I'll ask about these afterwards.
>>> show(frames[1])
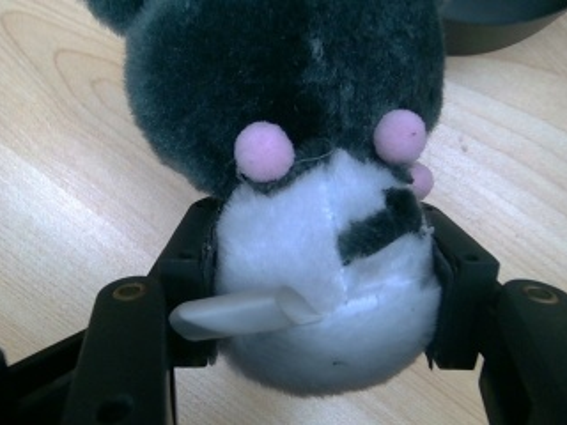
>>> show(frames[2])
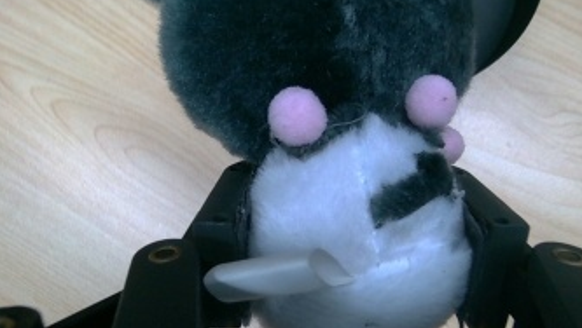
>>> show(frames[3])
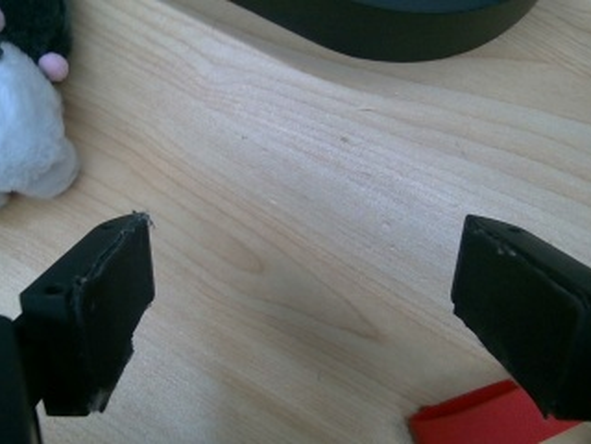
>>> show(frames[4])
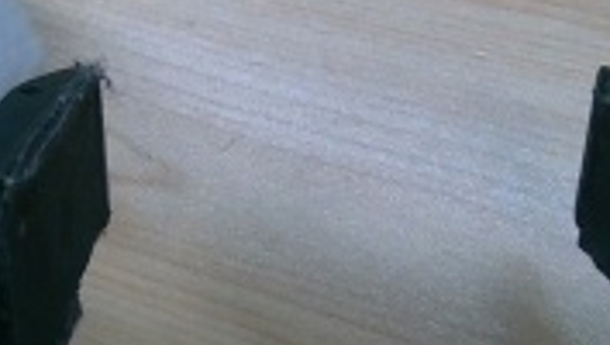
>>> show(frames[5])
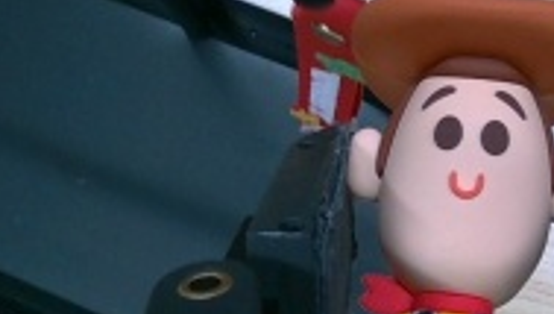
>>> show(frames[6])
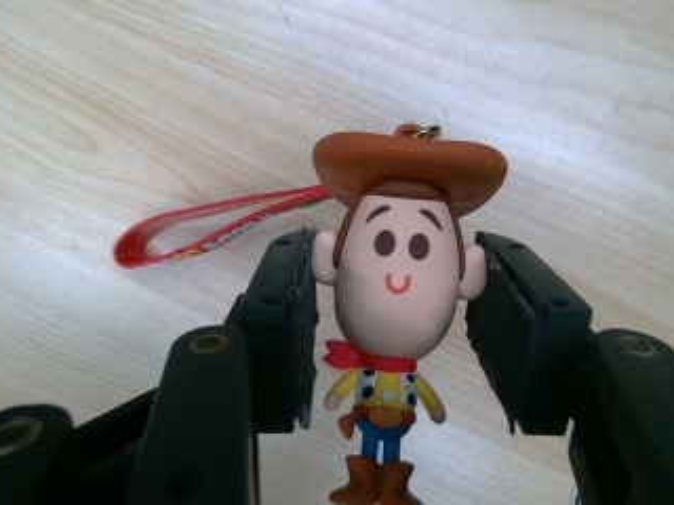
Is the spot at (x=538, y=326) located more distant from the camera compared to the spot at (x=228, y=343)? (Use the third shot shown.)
nope
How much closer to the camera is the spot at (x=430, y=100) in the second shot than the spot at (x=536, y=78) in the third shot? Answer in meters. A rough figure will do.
0.10
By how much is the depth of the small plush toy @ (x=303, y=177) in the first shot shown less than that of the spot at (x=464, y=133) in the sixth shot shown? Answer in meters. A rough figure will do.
0.11
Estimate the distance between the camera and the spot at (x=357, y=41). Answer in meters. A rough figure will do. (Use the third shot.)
0.16
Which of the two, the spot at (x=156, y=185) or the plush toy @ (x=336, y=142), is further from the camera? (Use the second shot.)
spot at (x=156, y=185)
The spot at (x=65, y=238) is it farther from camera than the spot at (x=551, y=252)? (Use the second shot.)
yep
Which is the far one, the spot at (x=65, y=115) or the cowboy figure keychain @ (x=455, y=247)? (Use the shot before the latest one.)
spot at (x=65, y=115)
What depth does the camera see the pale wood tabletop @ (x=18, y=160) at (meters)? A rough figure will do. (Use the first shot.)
0.17
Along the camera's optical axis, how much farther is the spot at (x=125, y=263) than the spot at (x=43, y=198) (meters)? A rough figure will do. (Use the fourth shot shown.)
0.05
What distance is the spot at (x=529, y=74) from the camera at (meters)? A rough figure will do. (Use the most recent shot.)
0.18
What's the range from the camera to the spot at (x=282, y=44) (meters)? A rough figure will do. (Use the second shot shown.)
0.08
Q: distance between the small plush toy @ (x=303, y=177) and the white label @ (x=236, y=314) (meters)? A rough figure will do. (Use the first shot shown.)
0.03
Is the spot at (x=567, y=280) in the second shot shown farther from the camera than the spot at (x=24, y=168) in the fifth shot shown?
nope
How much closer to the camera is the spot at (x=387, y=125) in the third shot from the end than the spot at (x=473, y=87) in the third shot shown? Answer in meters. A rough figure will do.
0.04
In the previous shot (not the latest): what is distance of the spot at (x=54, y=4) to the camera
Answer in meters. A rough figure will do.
0.33
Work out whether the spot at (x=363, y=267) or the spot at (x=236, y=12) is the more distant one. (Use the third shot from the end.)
spot at (x=236, y=12)
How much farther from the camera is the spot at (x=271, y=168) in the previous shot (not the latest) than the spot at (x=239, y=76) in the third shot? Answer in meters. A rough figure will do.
0.12
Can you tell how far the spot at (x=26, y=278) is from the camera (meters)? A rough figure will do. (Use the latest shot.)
0.19
